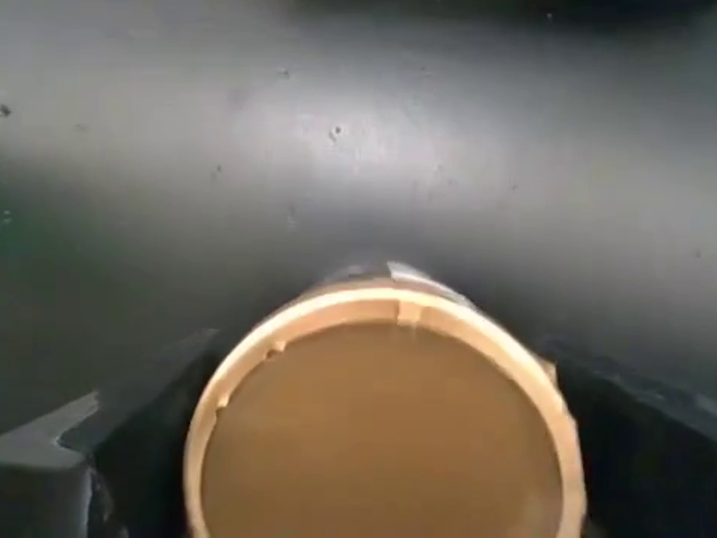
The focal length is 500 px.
### How much space is there between your fingertips and the smooth tan lid?
A) 50 millimeters
B) 30 millimeters
B)

